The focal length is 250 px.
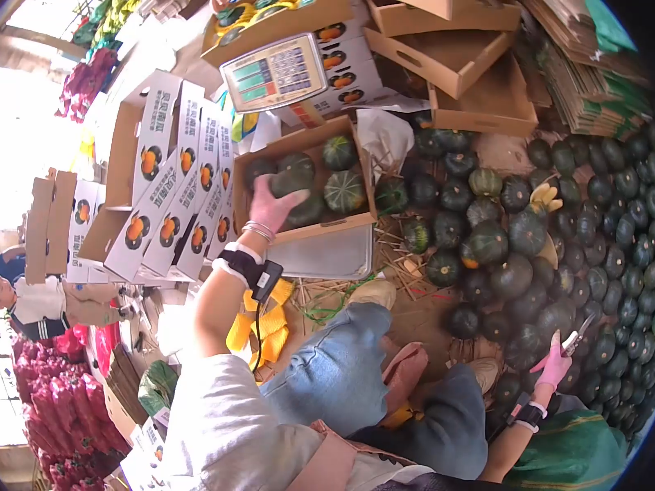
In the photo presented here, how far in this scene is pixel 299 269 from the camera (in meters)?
0.660

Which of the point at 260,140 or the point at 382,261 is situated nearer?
the point at 382,261

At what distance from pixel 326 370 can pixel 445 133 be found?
0.556 metres

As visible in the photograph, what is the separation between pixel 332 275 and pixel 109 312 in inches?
48.08

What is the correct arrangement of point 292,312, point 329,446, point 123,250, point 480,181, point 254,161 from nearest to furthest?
point 329,446 < point 123,250 < point 480,181 < point 254,161 < point 292,312

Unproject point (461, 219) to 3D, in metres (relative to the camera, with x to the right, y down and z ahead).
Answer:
(0.334, -0.066, 0.559)

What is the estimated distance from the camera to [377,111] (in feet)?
1.845

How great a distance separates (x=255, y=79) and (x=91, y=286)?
1.165 metres

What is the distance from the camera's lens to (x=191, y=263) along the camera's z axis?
579 mm

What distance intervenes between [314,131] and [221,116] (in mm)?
353

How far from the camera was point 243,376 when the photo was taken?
210 mm

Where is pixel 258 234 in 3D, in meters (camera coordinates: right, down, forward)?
(-0.116, -0.019, 0.416)

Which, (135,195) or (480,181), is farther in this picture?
(480,181)

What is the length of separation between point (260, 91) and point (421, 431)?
0.684 m

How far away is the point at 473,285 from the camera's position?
53.7cm

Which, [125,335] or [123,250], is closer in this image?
[123,250]

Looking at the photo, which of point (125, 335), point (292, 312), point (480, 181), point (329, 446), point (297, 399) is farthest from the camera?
point (125, 335)

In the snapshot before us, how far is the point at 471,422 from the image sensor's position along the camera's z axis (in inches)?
9.97

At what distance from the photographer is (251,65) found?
0.412m

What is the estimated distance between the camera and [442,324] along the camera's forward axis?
1.966 ft

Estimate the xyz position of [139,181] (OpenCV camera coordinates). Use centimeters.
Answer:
(-40.4, -14.3, 41.9)

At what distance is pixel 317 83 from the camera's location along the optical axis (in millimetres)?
418

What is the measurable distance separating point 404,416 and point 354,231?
543mm
